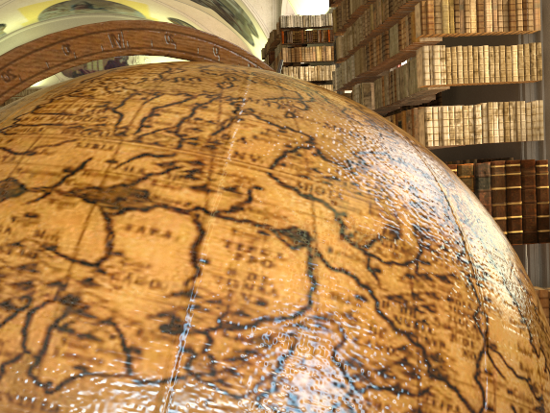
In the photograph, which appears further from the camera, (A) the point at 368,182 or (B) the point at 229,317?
(A) the point at 368,182

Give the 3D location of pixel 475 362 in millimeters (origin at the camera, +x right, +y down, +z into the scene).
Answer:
(178, 138, 752)

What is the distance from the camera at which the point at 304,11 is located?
16.5m

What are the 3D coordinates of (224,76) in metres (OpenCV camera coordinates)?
(-0.05, -0.14, 0.90)

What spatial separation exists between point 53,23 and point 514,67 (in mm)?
27077

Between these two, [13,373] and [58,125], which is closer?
[13,373]

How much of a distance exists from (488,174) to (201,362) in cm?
548

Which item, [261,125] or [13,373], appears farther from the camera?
[261,125]

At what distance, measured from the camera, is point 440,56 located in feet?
19.4

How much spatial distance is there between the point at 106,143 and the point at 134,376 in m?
0.23

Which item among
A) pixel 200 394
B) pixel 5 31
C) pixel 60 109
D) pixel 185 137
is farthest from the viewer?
pixel 5 31

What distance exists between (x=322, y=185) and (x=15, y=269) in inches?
10.9

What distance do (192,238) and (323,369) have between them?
0.15 meters

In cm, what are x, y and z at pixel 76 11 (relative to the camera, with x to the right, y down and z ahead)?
(-699, -686, 3014)

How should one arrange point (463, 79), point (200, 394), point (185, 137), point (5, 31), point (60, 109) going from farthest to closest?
point (5, 31) → point (463, 79) → point (60, 109) → point (185, 137) → point (200, 394)

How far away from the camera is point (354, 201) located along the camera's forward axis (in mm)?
771

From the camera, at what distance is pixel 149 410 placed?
641mm

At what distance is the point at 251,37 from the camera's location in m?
23.9

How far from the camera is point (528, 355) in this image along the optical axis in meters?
0.82

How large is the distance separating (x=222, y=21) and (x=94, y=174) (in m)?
25.3

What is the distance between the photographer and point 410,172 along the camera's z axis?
0.85 metres

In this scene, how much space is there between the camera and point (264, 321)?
676mm

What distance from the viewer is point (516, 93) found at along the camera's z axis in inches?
259
